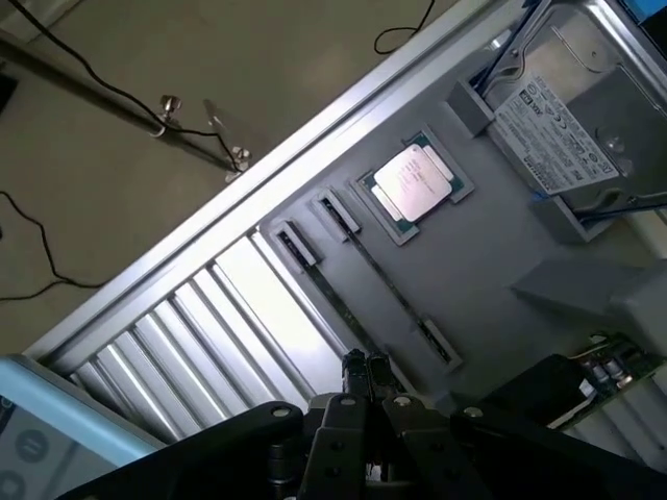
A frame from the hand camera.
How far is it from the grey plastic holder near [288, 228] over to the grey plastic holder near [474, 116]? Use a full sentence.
The actual distance between the grey plastic holder near [288, 228] and the grey plastic holder near [474, 116] is close to 14.0 cm.
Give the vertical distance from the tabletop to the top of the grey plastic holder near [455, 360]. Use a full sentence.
The top of the grey plastic holder near [455, 360] is 2.1 cm above the tabletop.
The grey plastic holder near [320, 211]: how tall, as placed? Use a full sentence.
In this pose, the height of the grey plastic holder near [320, 211] is 2.8 cm.
